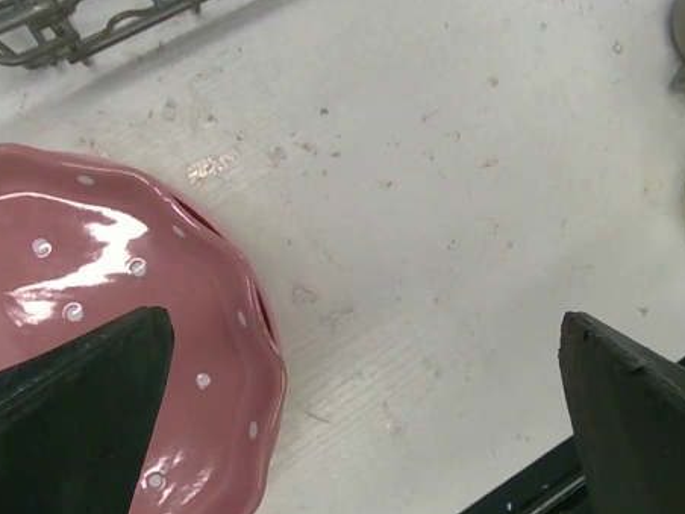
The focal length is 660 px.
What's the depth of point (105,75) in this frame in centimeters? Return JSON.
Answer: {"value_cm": 32.4}
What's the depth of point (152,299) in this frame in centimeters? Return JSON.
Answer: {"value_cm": 27.8}
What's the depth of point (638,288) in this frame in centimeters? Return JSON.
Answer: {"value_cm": 36.7}
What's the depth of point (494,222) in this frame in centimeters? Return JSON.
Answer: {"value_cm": 35.3}
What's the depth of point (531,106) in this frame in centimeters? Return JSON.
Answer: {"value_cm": 35.5}
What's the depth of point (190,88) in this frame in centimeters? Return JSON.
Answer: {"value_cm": 32.9}
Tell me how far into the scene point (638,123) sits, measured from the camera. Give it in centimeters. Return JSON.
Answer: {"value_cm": 36.4}
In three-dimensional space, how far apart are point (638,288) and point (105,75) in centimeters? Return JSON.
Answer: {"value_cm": 30.7}
